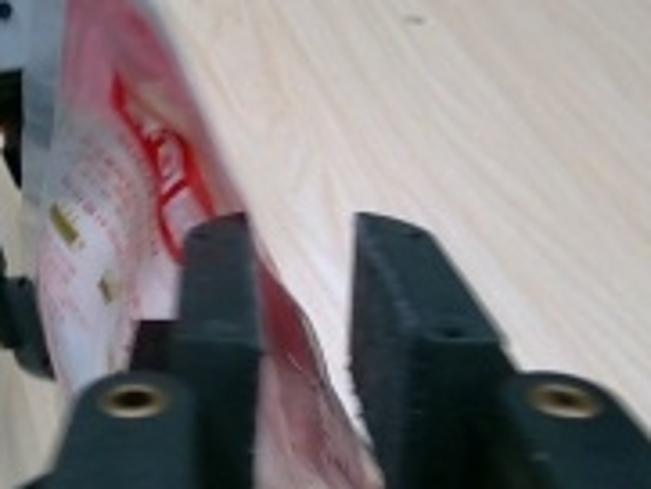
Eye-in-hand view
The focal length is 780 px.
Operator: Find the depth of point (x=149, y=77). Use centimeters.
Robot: 14.7 cm
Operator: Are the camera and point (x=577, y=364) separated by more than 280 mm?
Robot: yes
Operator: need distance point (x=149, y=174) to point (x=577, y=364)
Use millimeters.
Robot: 292 mm
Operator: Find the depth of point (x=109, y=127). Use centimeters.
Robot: 16.1 cm
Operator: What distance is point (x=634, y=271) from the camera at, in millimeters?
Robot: 440 mm
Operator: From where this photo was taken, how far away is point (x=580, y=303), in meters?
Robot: 0.419 m
